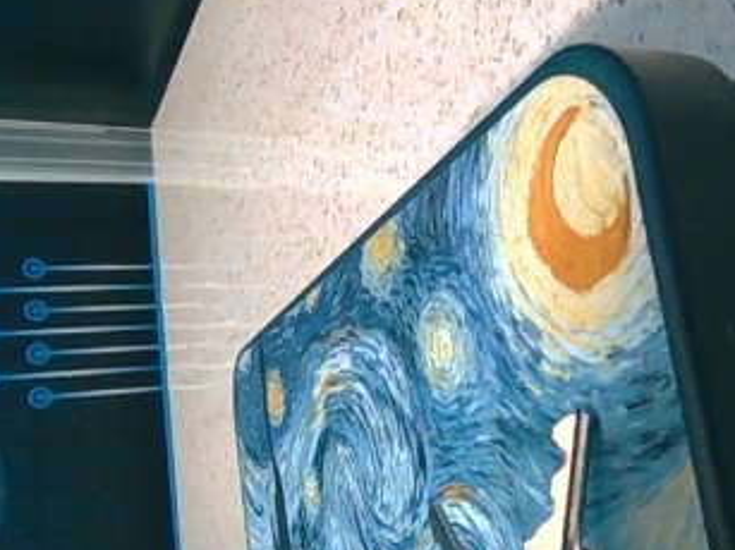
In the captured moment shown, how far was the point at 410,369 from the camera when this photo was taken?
0.472ft

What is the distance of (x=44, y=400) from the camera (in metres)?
0.810

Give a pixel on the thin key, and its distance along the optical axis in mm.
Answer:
[563, 486], 104 mm

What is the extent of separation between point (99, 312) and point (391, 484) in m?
0.730

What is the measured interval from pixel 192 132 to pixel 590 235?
58.5 cm

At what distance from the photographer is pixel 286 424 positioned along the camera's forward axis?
0.660 feet

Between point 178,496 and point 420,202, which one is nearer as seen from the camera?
point 420,202

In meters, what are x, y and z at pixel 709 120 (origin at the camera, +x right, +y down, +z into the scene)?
(0.035, -0.016, 0.094)

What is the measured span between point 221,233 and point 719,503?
0.525 meters

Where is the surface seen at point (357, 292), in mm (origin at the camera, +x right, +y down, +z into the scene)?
(-1, 3, 163)

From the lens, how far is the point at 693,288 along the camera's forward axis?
0.086 meters

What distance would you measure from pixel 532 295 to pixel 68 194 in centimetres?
80.0

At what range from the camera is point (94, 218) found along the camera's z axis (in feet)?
2.827

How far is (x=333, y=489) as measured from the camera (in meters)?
0.177

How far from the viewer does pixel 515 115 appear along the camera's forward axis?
11.4 centimetres

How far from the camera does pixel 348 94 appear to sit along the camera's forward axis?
381mm
